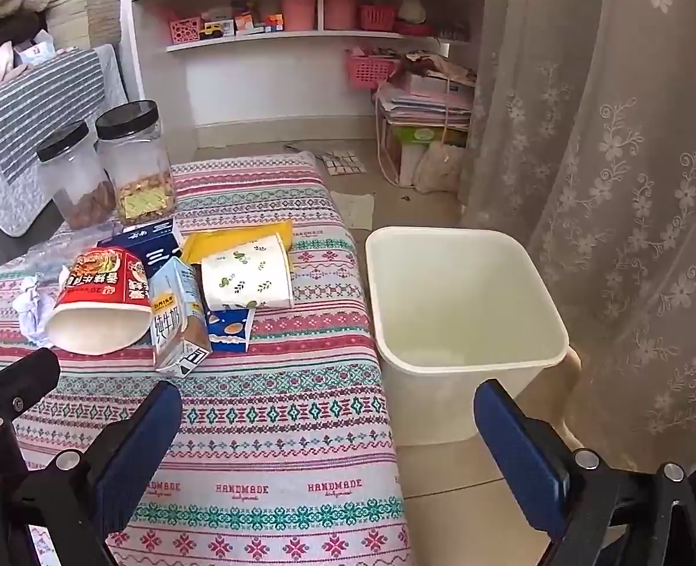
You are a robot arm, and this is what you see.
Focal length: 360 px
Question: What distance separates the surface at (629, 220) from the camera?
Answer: about 0.405m

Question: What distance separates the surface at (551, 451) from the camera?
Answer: about 0.071m

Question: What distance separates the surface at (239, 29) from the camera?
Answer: about 0.848m

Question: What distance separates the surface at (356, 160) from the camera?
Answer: about 1.184m

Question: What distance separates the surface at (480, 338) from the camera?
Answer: about 0.554m

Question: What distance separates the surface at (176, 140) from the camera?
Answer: about 1.025m

